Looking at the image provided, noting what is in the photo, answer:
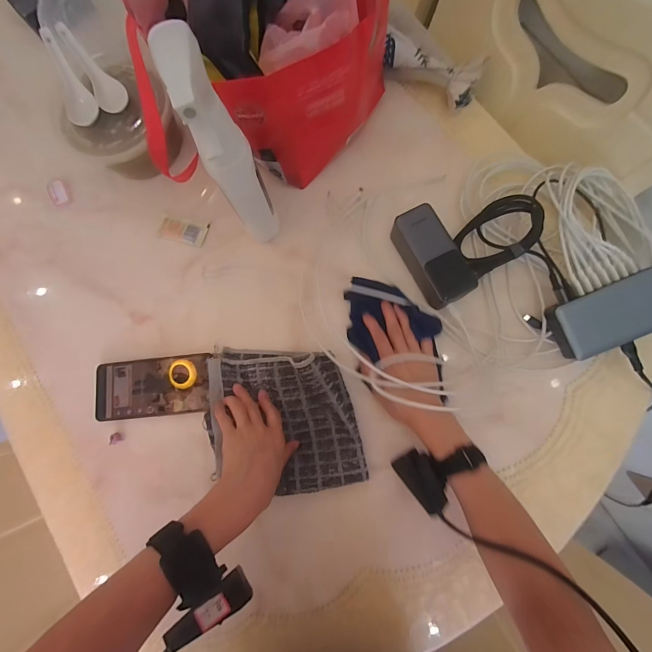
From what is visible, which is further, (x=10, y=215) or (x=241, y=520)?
(x=10, y=215)

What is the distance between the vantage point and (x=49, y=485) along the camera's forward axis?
1.431ft

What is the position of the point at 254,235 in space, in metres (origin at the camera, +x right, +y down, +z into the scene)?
(-0.105, -0.132, 0.469)

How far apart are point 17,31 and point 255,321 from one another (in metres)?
0.700

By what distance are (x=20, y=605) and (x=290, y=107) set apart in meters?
0.935

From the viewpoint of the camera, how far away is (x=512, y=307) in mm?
438

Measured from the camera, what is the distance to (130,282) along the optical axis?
0.481 m

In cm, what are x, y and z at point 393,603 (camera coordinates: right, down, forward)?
(8.1, 33.5, 38.8)

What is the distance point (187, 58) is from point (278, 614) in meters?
0.565

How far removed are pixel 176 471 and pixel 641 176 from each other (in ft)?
2.318

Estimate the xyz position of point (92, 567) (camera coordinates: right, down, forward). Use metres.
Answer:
(-0.302, 0.312, 0.416)

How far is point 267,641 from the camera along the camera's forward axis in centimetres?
39.4

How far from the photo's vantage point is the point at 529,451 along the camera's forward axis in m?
0.408

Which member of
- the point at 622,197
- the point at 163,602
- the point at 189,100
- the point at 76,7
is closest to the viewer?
the point at 189,100

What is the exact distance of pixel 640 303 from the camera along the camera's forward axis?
1.261 ft

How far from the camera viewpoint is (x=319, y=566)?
1.326ft

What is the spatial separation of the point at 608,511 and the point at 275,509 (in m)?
1.315

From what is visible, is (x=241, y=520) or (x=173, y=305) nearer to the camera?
(x=241, y=520)

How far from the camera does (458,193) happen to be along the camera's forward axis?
0.458m

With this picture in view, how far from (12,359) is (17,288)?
0.109 metres

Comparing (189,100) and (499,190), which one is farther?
(499,190)

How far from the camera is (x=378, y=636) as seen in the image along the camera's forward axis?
38.4 centimetres

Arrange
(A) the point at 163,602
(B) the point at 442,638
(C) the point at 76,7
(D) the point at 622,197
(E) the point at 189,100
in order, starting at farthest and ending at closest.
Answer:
(C) the point at 76,7 > (D) the point at 622,197 > (B) the point at 442,638 > (A) the point at 163,602 > (E) the point at 189,100
